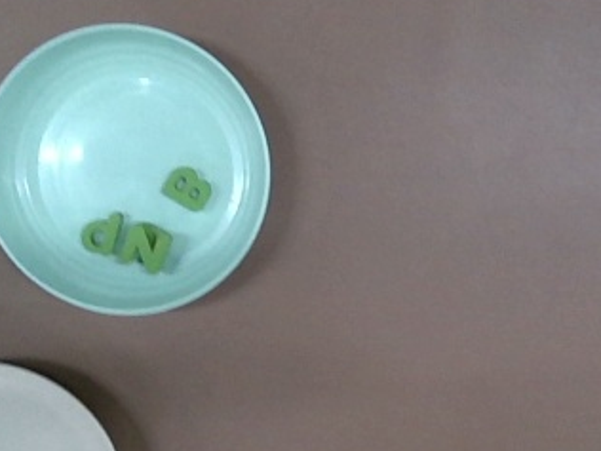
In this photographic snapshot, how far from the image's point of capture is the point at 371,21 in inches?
21.06

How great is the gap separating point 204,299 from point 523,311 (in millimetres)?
238

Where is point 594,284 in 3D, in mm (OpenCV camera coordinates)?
(223, 45, 533)

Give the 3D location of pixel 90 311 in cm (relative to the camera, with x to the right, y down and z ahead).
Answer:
(-15.1, 6.3, 56.3)

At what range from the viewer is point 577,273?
21.00 inches

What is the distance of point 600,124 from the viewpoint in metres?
0.53

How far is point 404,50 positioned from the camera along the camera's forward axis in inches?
21.04

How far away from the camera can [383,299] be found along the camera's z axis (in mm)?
546

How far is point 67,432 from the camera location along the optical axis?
22.03 inches

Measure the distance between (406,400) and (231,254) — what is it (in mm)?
171

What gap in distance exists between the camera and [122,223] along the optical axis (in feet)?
1.81

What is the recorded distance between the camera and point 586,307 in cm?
53.4

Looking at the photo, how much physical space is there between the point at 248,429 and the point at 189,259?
0.442ft

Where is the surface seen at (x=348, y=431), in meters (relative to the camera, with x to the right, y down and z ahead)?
(0.037, 0.156, 0.554)

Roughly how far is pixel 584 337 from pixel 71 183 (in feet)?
1.29

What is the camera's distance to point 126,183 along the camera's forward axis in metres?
0.55

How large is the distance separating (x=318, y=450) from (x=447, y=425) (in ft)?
0.33

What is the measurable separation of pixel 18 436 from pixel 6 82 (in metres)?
0.25
